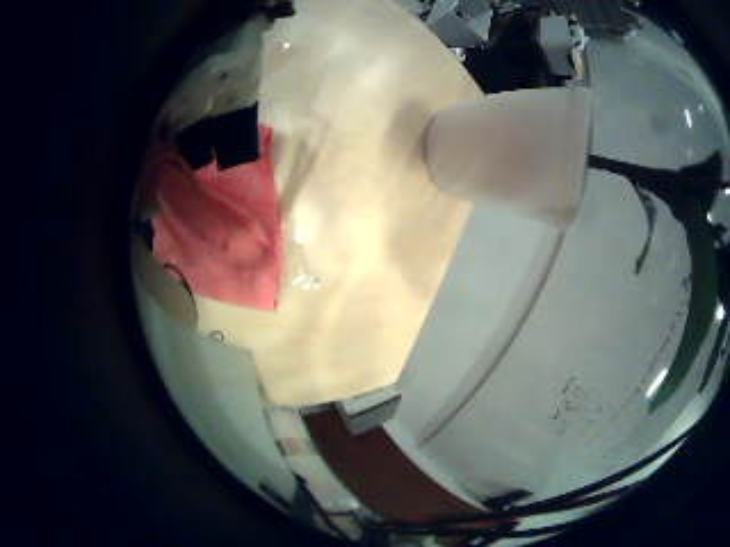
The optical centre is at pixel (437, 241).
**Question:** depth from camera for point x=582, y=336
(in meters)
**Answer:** ~0.475 meters.

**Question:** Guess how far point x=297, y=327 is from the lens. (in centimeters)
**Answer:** ~18.8 centimeters.

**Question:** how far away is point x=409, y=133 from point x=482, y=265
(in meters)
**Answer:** ~0.681 meters.

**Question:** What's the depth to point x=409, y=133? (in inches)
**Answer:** ~8.5 inches.

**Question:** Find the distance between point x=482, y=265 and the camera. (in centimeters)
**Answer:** ~78.9 centimeters.

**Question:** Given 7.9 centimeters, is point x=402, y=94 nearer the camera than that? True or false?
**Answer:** False.

